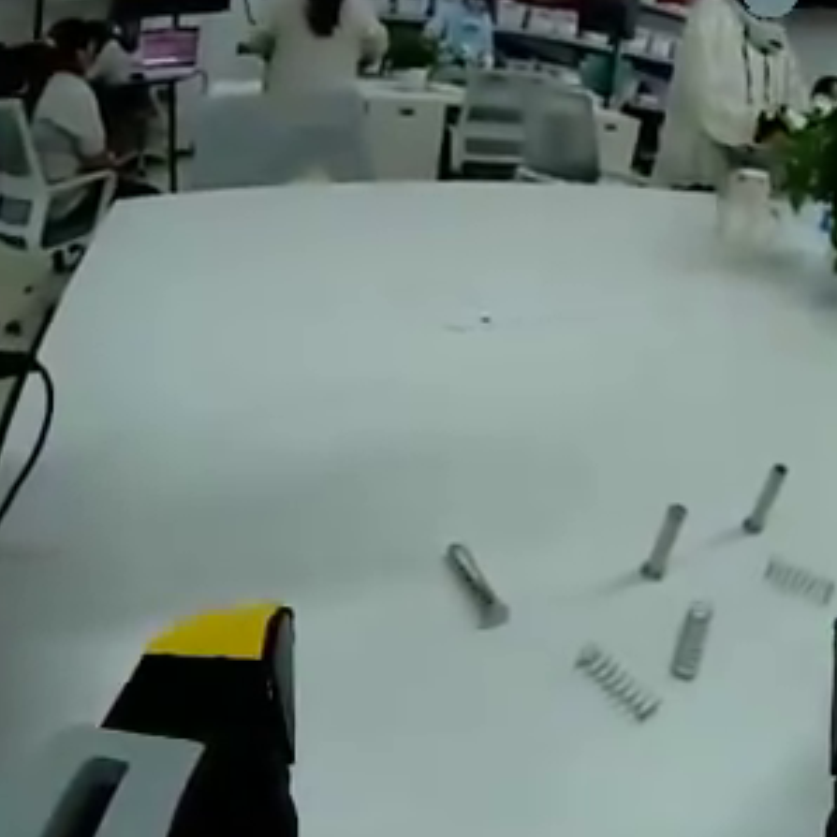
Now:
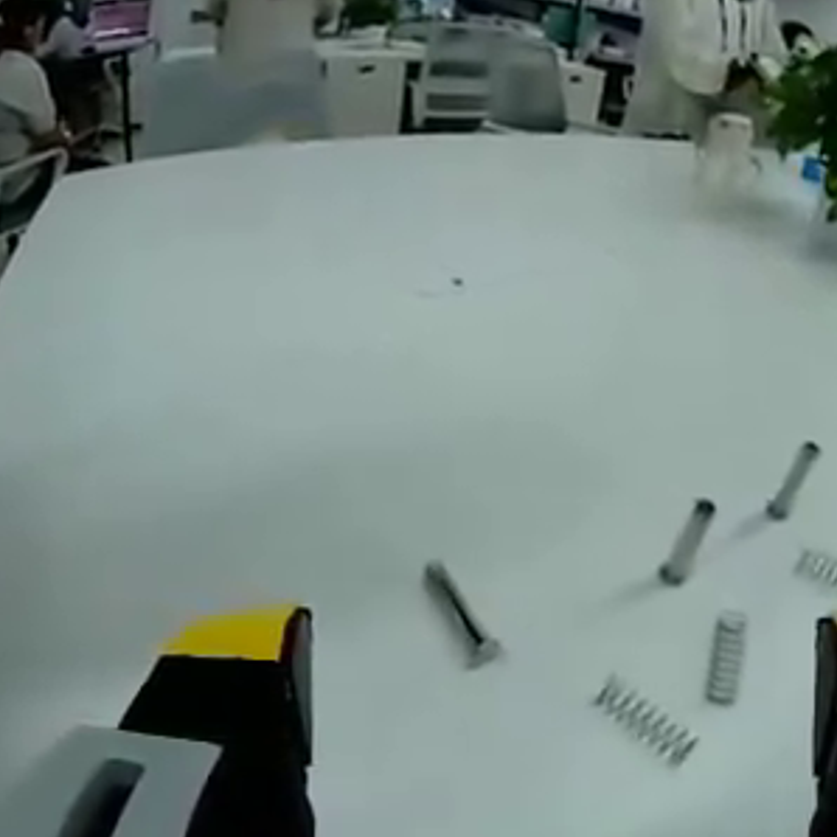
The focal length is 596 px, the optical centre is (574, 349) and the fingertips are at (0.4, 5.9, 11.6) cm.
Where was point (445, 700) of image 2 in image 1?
[456, 654]
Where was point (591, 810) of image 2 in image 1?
[567, 755]
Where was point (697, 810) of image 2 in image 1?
[660, 763]
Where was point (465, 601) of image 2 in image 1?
[480, 575]
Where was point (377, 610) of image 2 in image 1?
[401, 580]
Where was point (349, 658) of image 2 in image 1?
[375, 616]
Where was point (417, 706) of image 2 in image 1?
[431, 658]
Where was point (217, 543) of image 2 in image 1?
[261, 523]
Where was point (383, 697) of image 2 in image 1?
[402, 648]
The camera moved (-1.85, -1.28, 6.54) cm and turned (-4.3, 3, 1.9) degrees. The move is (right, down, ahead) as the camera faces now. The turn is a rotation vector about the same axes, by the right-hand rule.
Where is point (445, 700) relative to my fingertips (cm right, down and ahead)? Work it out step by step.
In image 1: (456, 654)
Lens distortion: too large to triangulate
Estimated depth ~ 23.0 cm
Right of the camera ~ -5.8 cm
Down from the camera ~ 15.8 cm
From the fingertips = (right, down, depth) - fingertips = (-5.8, 15.8, 23.0) - (0.4, 5.9, 11.6) = (-6.2, 9.9, 11.4) cm
If I closed now, would that point be between the fingertips? no
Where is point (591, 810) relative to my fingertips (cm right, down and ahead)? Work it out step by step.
In image 1: (567, 755)
Lens distortion: too large to triangulate
Estimated depth ~ 19.5 cm
Right of the camera ~ 0.7 cm
Down from the camera ~ 19.3 cm
From the fingertips = (right, down, depth) - fingertips = (0.7, 19.3, 19.5) - (0.4, 5.9, 11.6) = (0.3, 13.4, 7.9) cm
If I closed now, would that point be between the fingertips? no
